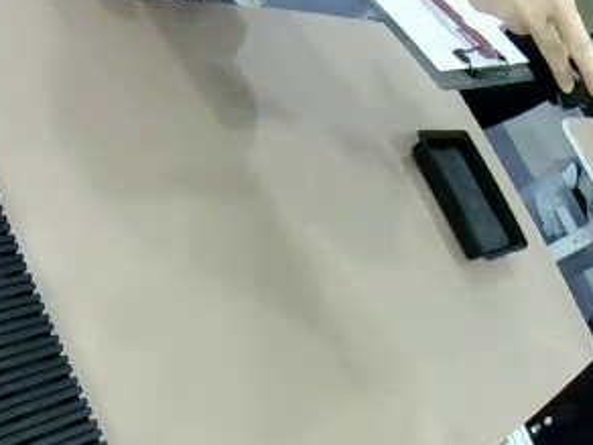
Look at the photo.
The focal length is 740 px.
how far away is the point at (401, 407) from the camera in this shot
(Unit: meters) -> 0.701
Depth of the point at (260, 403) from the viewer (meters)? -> 0.587
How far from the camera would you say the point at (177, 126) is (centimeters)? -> 69.0
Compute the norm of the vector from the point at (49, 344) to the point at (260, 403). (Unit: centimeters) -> 19.5
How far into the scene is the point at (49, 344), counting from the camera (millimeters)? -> 463
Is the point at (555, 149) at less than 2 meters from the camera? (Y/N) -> N.
